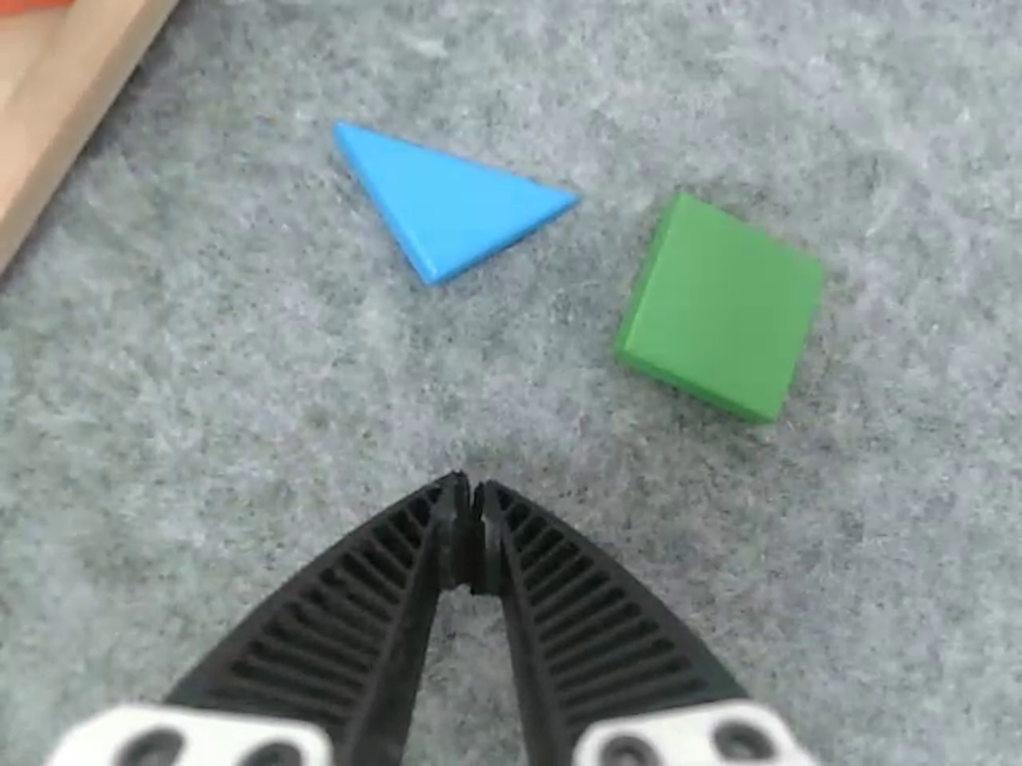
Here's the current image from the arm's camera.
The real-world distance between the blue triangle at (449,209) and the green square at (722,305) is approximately 57 millimeters.
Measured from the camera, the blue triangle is 136 millimeters away.
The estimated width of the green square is 36 millimeters.
